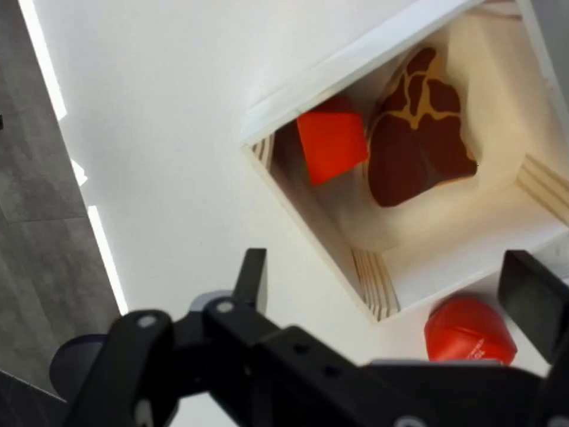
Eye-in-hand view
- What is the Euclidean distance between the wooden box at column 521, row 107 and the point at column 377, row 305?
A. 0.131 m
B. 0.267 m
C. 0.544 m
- A
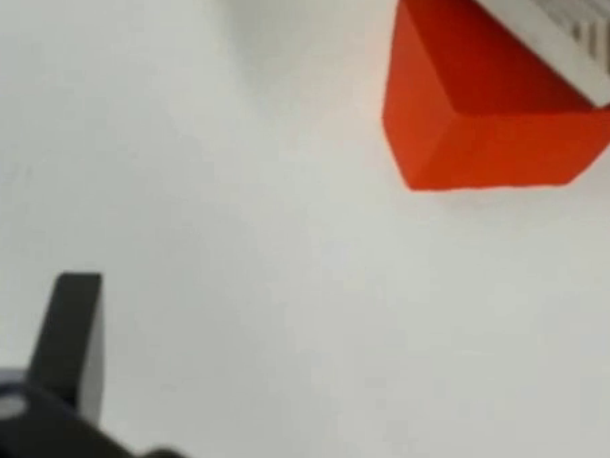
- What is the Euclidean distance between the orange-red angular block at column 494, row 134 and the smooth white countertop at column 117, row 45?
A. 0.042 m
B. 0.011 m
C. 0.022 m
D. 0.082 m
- D
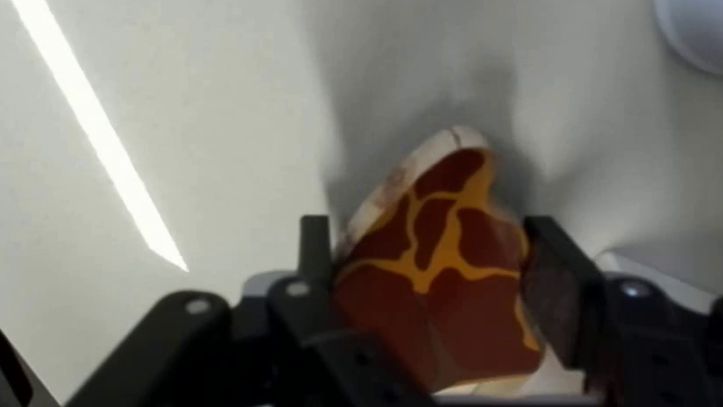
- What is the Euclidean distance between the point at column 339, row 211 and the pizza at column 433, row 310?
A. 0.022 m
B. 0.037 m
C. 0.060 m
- B
